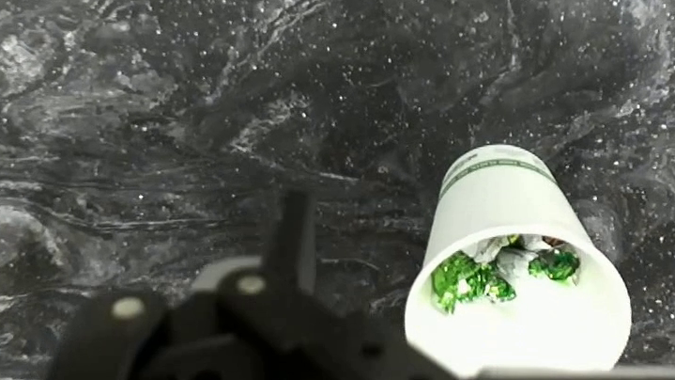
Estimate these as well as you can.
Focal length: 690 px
Operator: The paper cup @ column 507, row 208 further away than the spot at column 456, row 93?
Robot: nope
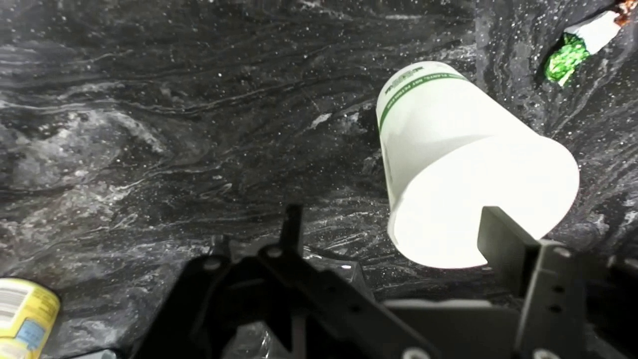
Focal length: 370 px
Operator: The spot at column 96, row 105 further away than the white paper cup @ column 438, row 119?
Robot: yep
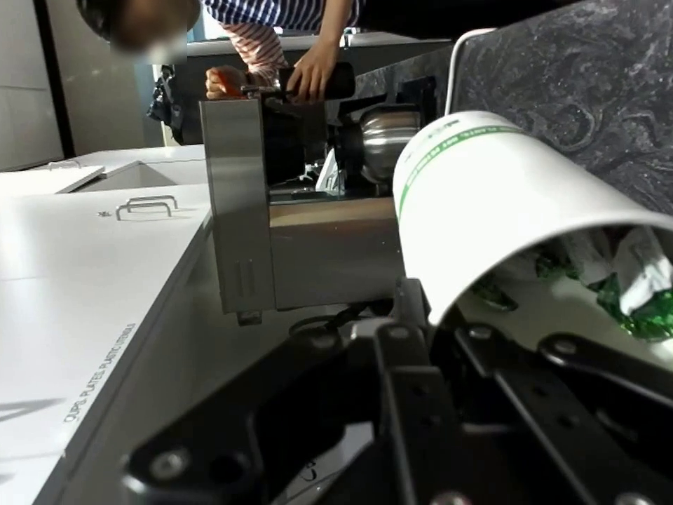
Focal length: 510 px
Operator: The spot at column 17, row 76 further away than the cup @ column 519, row 189?
Robot: yep
